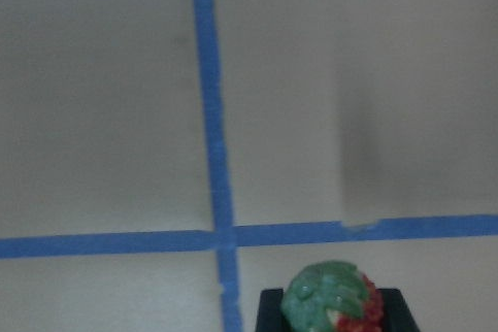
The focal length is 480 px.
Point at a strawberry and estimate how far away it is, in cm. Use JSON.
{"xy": [332, 310], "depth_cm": 12.7}
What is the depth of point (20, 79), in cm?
21.8
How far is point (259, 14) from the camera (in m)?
0.209
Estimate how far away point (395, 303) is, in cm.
14.4
